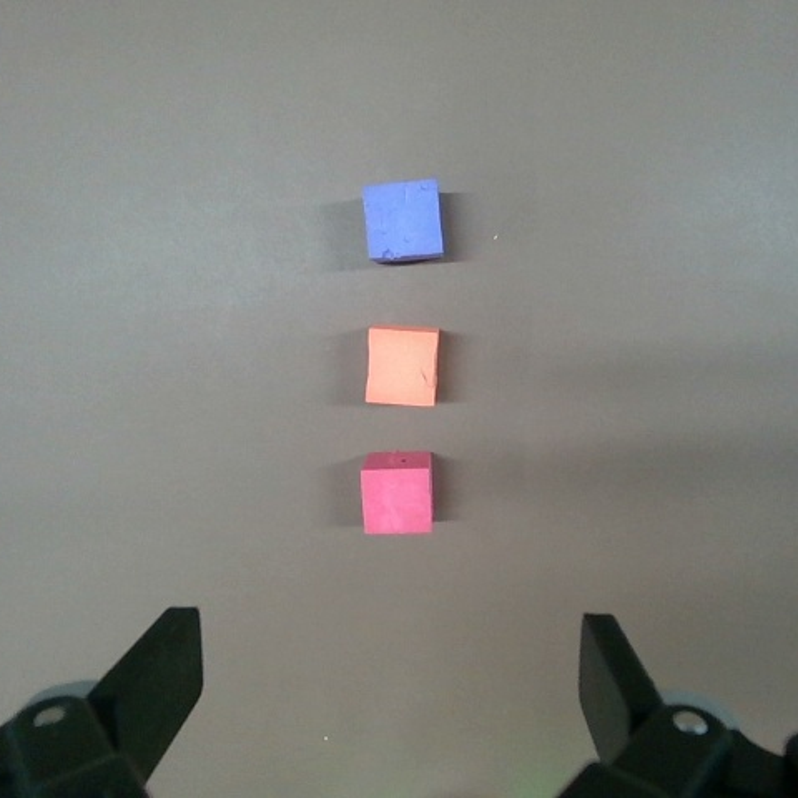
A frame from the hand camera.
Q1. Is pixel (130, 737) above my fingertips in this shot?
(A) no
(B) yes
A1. (A) no

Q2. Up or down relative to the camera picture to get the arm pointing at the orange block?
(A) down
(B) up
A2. (B) up

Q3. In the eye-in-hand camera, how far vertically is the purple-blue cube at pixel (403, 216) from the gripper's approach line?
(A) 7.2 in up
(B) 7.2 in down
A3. (A) 7.2 in up

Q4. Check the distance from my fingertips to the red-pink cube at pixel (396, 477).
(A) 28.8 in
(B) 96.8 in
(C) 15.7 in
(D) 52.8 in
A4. (C) 15.7 in

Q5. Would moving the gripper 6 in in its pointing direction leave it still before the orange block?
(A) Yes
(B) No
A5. (A) Yes

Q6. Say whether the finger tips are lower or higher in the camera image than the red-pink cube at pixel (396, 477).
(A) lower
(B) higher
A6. (A) lower

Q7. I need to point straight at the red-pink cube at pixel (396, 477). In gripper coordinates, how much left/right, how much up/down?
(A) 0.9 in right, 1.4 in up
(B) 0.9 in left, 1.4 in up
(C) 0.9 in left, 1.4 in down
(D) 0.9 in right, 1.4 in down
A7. (C) 0.9 in left, 1.4 in down

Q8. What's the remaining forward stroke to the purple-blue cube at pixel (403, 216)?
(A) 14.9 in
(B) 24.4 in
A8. (A) 14.9 in

